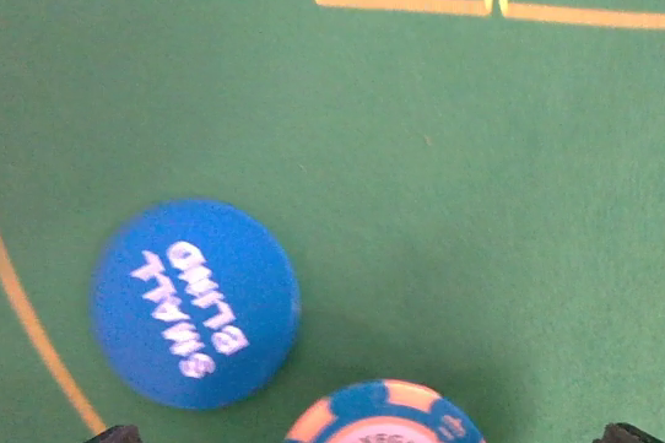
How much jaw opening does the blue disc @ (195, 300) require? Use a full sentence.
The width of the blue disc @ (195, 300) is 4.9 centimeters.
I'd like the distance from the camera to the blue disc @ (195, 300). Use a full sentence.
The range from the camera to the blue disc @ (195, 300) is 11.0 centimeters.
